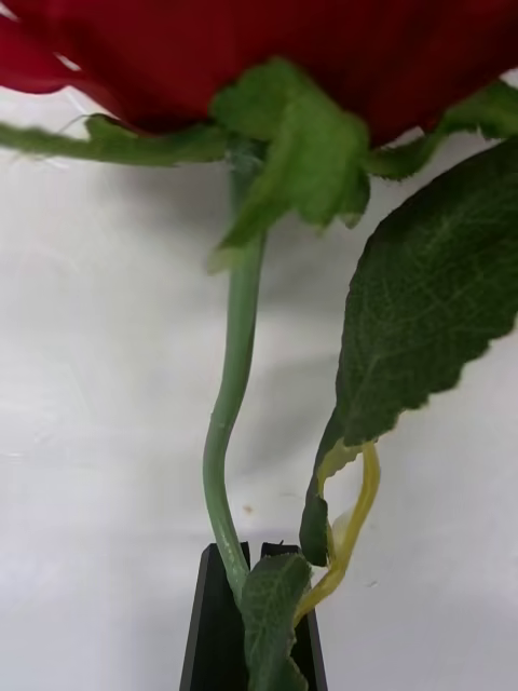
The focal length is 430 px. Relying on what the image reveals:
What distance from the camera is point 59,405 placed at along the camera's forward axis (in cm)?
11.0

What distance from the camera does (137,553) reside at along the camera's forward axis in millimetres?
115

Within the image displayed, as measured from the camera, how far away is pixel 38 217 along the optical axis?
103 millimetres

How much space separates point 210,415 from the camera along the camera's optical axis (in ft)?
0.356

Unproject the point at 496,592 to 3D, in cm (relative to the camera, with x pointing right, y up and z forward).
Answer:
(6.5, -6.7, 11.3)

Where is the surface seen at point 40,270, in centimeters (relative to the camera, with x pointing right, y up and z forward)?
(-5.4, 1.9, 10.5)

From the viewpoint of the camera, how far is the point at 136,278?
4.10 inches

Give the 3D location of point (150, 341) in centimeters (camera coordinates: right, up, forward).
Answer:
(-2.7, 0.1, 10.6)

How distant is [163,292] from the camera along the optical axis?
104 mm

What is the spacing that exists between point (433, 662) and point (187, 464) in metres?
0.089

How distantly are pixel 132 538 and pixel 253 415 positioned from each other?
1.91 inches

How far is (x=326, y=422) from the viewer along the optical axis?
0.108m

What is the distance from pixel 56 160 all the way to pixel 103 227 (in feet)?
0.062

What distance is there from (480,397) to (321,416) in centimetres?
4.0

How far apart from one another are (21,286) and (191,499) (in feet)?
0.230

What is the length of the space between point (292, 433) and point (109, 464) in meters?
0.049

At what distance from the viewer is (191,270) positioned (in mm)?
103

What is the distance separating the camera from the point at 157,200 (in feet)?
0.332
